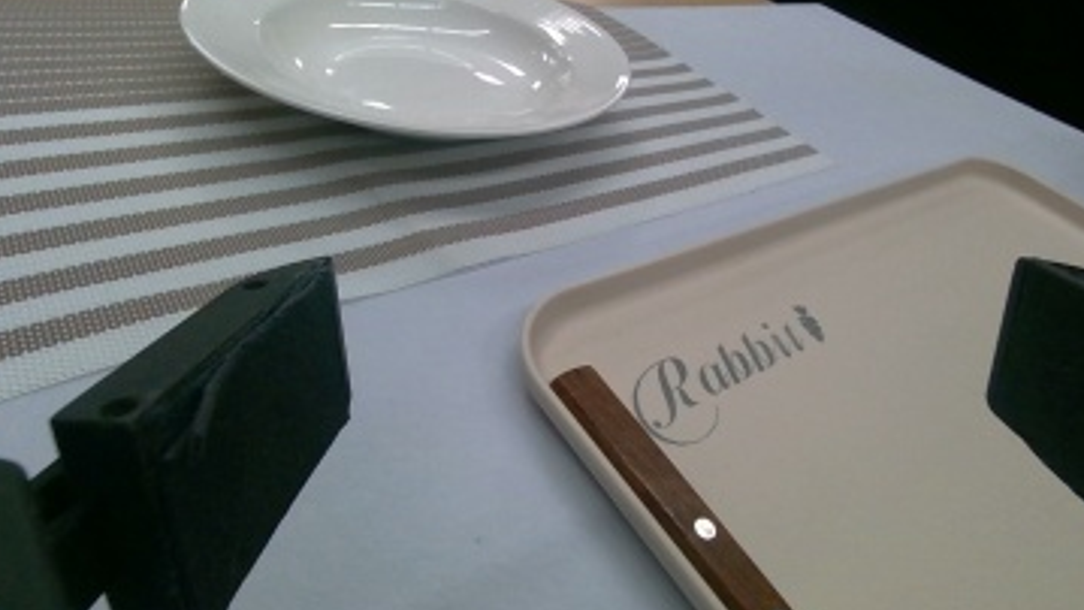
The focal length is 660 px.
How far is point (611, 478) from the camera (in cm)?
17.6
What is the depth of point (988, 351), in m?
0.279
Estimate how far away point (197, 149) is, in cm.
26.5
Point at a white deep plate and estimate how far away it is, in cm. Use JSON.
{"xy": [403, 46], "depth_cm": 36.4}
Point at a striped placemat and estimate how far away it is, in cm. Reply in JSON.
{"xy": [155, 185], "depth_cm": 24.2}
